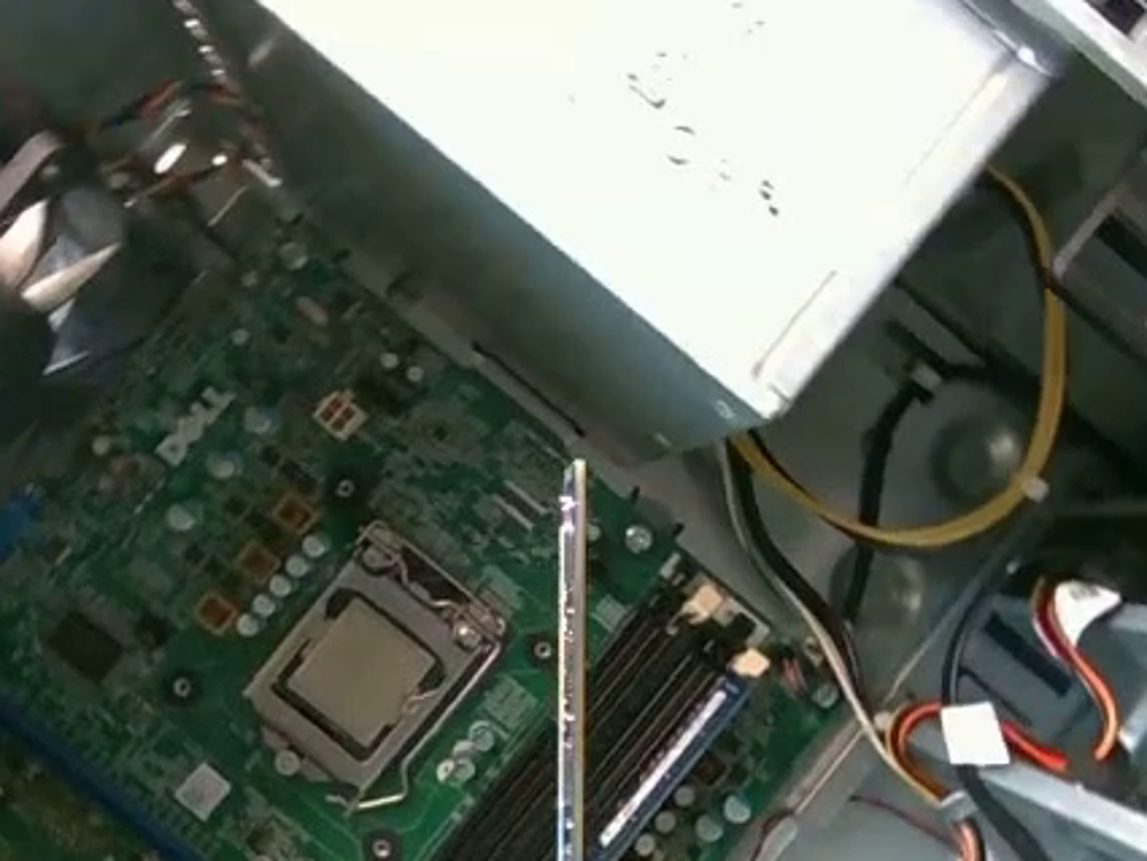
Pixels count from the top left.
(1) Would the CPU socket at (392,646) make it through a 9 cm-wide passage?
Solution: Yes
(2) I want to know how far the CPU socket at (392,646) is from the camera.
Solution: ~30.9 cm
